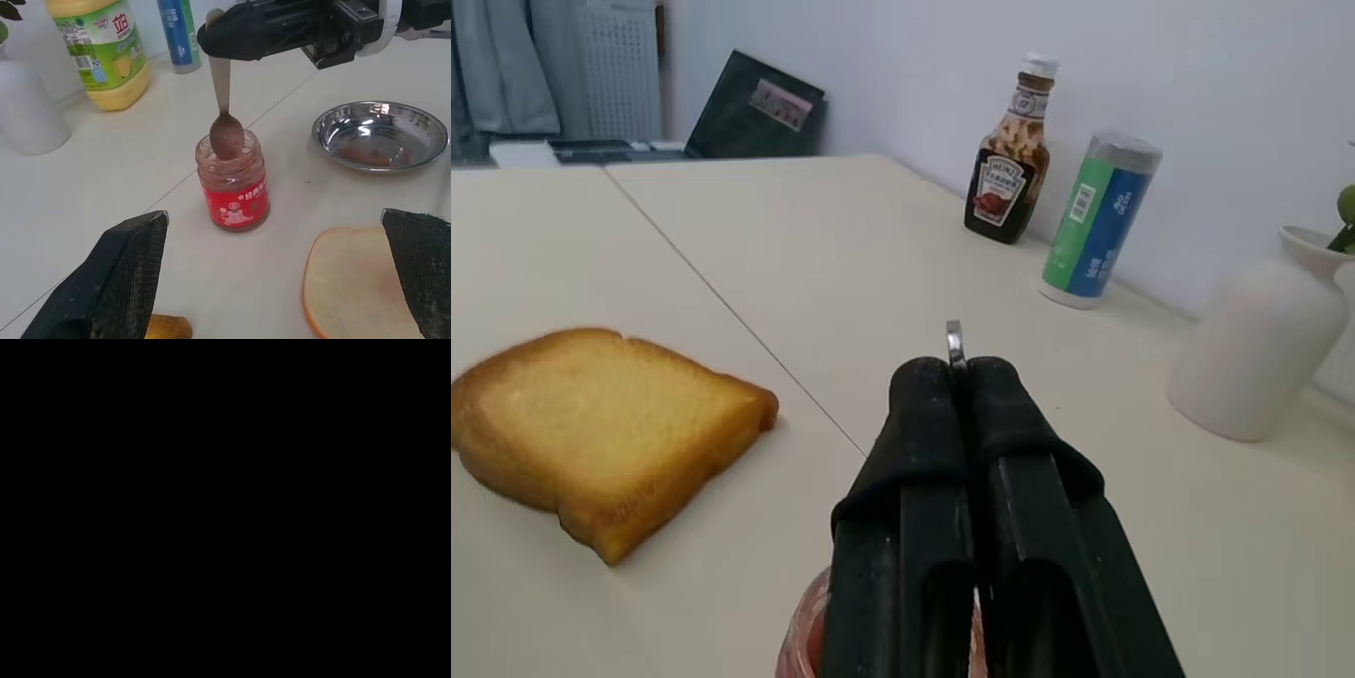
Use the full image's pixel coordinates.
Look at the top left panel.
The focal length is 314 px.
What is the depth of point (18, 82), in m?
0.388
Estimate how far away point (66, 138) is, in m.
0.459
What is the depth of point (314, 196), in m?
0.306
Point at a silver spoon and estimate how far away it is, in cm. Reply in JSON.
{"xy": [223, 111], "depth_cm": 23.7}
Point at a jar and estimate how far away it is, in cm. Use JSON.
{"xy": [232, 184], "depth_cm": 24.5}
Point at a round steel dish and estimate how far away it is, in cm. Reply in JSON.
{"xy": [329, 126], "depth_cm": 36.7}
